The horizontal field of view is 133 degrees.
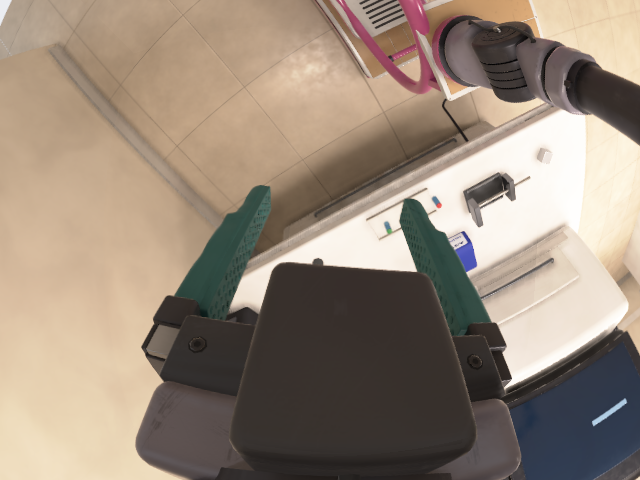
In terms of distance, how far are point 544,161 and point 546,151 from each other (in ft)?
0.15

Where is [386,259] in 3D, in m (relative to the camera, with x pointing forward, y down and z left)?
(1.188, 0.086, -0.293)

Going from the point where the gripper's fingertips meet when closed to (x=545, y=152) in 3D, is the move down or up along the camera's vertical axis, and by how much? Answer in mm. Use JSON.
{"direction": "up", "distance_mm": 328}

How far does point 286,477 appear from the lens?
0.097 ft

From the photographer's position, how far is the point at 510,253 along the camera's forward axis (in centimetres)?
123.0

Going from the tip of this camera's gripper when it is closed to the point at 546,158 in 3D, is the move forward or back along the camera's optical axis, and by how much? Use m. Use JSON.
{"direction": "forward", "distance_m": 0.654}

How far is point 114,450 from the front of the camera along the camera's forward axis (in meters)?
0.61

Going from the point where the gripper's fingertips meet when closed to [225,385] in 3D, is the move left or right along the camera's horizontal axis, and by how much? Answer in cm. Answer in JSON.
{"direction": "left", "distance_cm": 3.0}

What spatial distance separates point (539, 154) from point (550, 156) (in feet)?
0.17

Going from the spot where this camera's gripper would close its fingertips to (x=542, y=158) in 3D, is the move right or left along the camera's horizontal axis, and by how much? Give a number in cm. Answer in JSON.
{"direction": "right", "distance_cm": 89.0}

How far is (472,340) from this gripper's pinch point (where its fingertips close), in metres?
0.12

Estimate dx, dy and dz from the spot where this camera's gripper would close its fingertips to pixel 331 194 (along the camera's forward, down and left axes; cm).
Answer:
(174.8, -29.7, -7.0)

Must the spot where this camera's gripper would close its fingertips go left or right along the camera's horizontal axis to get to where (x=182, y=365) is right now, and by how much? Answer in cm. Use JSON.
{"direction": "left", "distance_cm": 4.1}

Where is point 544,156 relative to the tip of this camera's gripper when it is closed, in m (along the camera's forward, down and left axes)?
(0.649, -0.314, -0.893)

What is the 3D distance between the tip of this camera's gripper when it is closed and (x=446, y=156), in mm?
943

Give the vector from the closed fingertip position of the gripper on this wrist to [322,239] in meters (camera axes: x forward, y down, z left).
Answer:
(0.923, 0.020, 0.000)

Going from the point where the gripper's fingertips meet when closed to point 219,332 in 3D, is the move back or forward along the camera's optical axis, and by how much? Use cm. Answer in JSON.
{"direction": "back", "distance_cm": 10.6}

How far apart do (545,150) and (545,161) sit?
1.88 inches

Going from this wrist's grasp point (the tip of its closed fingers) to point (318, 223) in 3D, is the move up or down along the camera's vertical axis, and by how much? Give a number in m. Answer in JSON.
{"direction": "up", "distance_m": 0.045}

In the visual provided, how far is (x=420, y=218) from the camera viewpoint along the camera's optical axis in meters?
0.14
